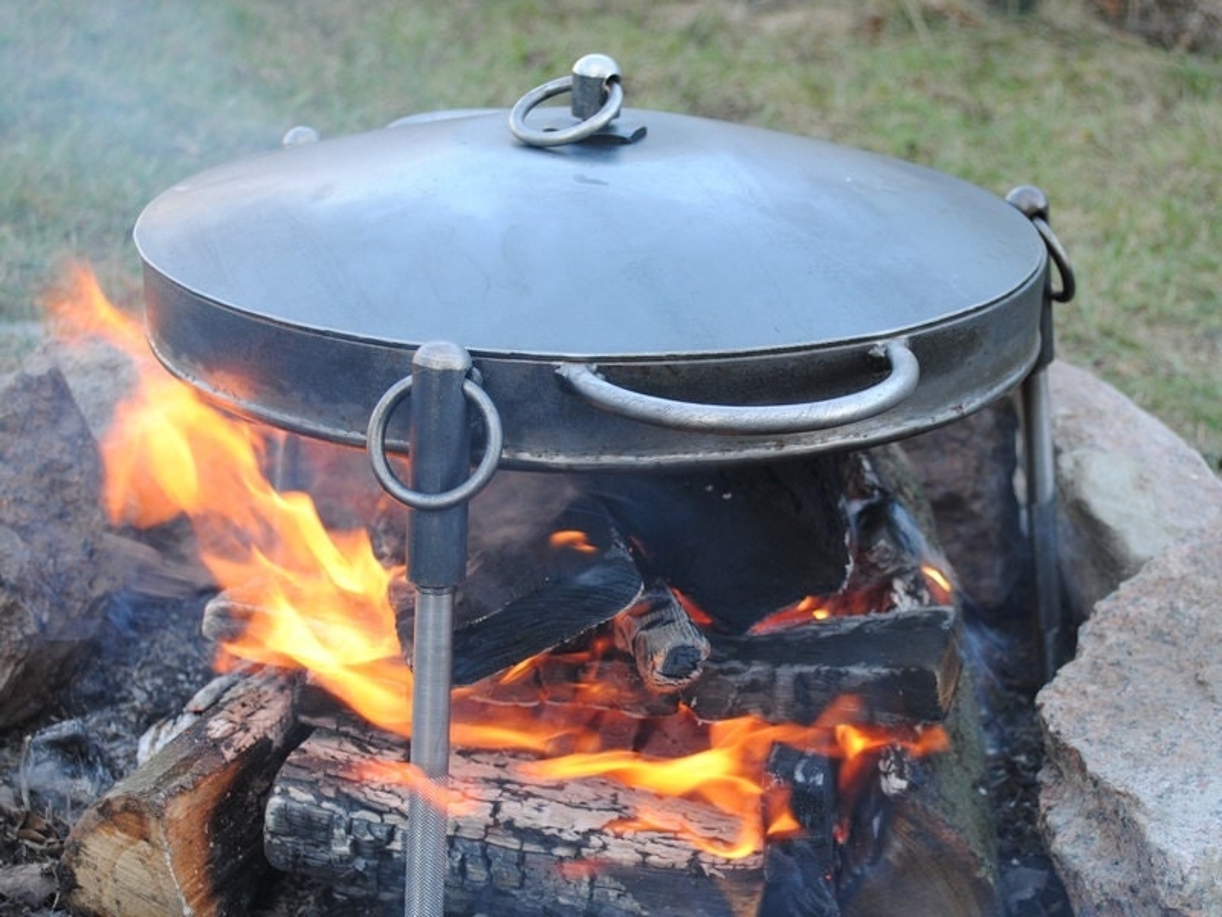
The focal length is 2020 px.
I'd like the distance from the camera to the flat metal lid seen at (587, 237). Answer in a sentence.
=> The depth of the flat metal lid seen at (587, 237) is 100.9 centimetres.
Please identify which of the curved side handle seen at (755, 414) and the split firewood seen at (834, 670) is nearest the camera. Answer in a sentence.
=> Between the curved side handle seen at (755, 414) and the split firewood seen at (834, 670), the one closer to the camera is the curved side handle.
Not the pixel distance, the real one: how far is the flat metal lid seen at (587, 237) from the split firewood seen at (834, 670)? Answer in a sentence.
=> A string stretched from the flat metal lid seen at (587, 237) to the split firewood seen at (834, 670) would measure 27.7 centimetres.
